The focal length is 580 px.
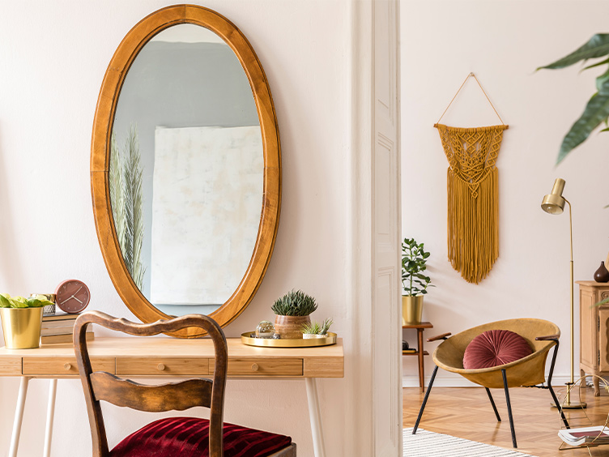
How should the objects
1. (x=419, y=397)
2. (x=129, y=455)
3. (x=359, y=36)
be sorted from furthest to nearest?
(x=419, y=397) → (x=359, y=36) → (x=129, y=455)

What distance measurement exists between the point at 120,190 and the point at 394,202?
3.89ft

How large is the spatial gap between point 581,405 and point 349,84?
3.18 meters

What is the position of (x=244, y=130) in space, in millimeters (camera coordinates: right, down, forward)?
(-247, -408, 2433)

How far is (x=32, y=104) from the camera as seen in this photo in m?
2.53

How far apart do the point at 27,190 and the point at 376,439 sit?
1.80m

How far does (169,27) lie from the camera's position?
8.10 feet

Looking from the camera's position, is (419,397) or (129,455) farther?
(419,397)

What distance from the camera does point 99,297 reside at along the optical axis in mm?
2501

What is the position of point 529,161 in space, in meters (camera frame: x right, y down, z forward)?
(1.91, -0.57, 4.95)

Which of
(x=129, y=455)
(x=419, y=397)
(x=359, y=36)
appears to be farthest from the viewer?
(x=419, y=397)

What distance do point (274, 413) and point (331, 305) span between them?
1.66 feet

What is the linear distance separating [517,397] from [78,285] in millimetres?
3553

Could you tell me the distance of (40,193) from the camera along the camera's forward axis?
2517mm

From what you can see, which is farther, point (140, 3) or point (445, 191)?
point (445, 191)

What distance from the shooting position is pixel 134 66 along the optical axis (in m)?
2.47

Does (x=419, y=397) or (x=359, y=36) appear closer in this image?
(x=359, y=36)

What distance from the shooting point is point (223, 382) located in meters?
1.55

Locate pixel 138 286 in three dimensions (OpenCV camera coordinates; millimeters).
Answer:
(-690, 240, 2439)

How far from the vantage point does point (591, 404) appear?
4283 millimetres

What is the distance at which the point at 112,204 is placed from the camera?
2.46 metres

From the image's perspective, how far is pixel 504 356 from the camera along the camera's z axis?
3586 millimetres

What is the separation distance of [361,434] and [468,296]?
288cm
